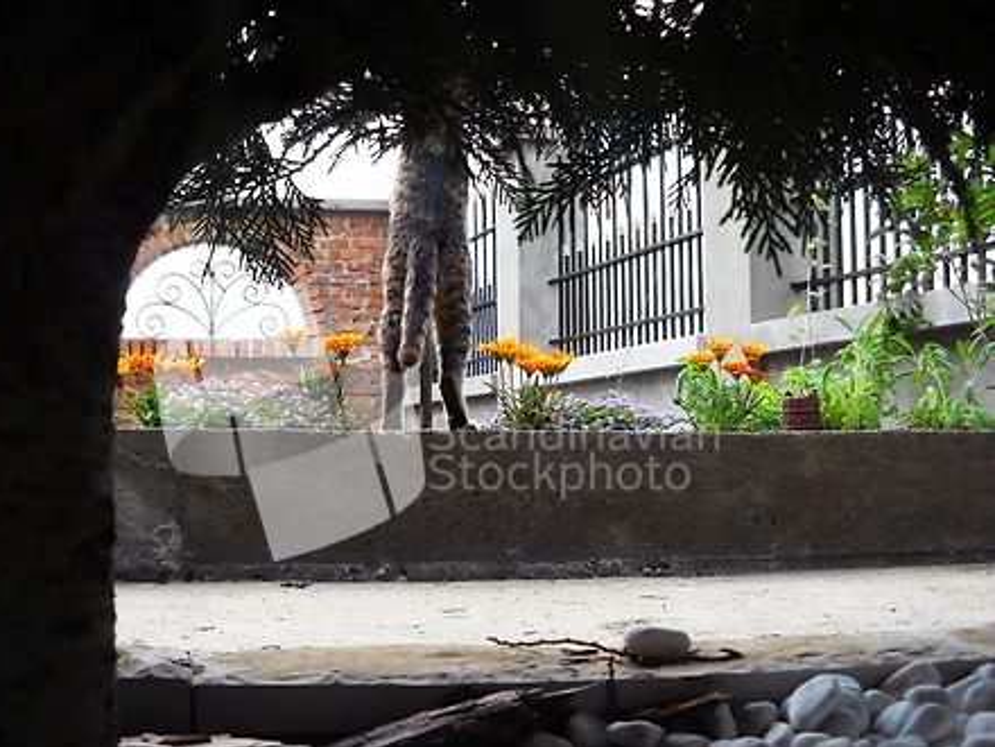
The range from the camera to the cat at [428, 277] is 2.02 m.
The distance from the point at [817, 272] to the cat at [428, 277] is 0.97 m.
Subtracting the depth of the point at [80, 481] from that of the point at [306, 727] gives 0.19 m.
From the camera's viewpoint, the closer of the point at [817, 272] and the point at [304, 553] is the point at [304, 553].
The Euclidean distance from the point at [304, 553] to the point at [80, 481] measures 0.90 m.
